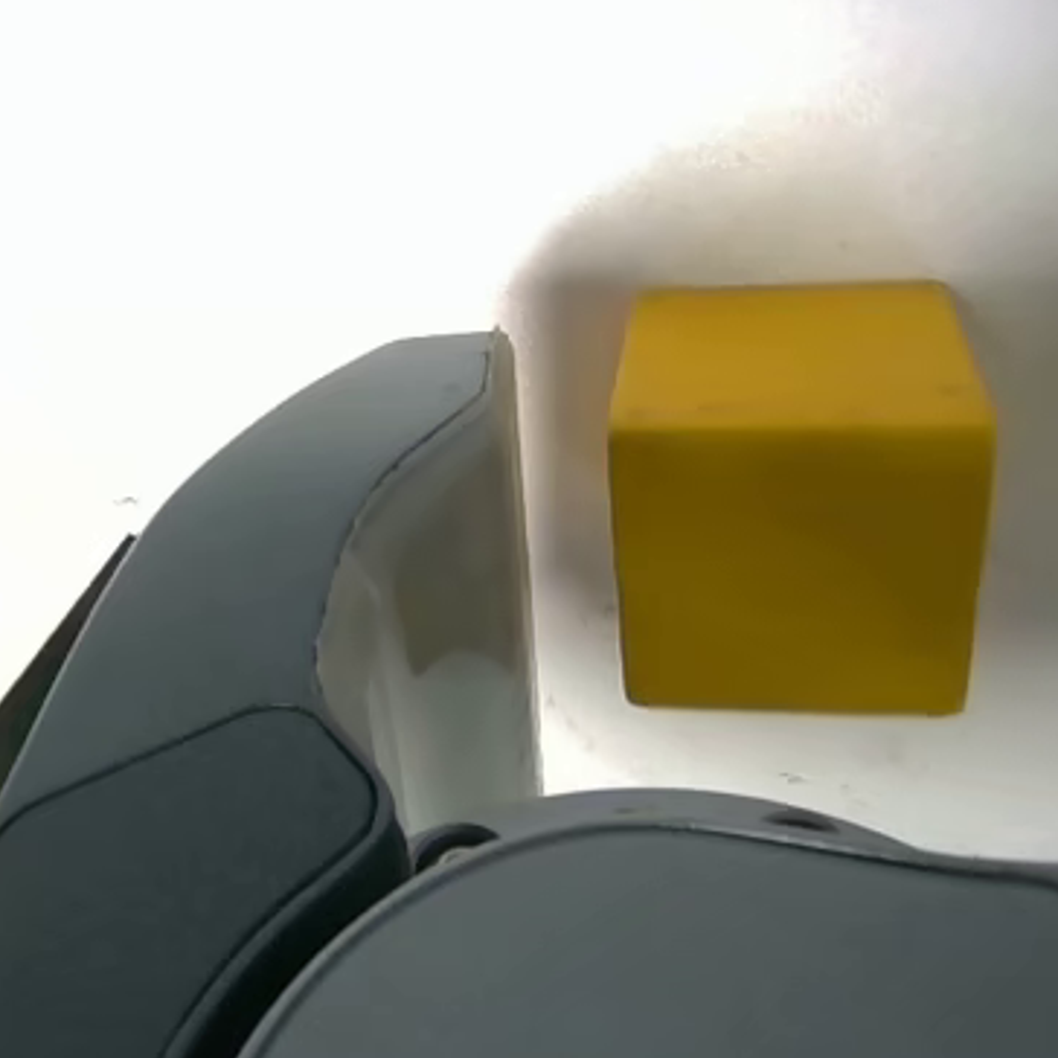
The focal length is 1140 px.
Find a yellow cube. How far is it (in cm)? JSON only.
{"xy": [803, 431], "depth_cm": 12.0}
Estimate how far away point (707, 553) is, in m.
0.128
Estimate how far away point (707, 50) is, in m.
0.140
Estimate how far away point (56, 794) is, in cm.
7.1
